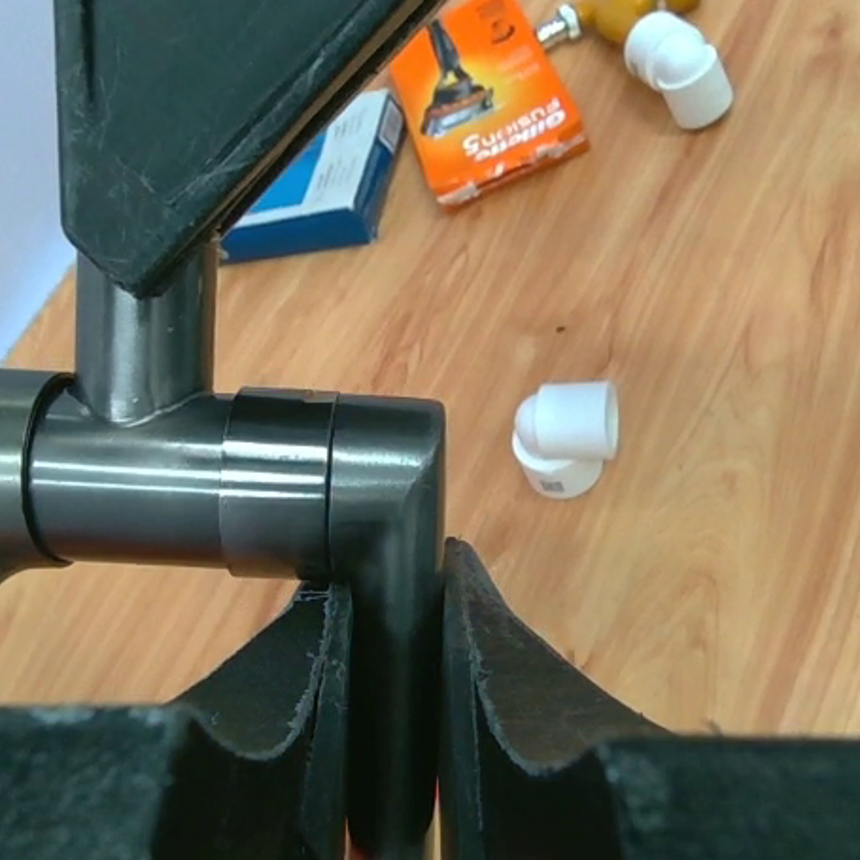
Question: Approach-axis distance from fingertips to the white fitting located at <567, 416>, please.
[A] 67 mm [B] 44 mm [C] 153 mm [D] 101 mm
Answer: C

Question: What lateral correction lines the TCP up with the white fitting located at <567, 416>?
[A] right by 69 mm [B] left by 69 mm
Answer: A

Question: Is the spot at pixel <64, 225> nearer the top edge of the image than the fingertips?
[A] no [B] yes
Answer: B

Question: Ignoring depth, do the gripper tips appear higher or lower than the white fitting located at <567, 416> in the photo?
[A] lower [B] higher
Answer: A

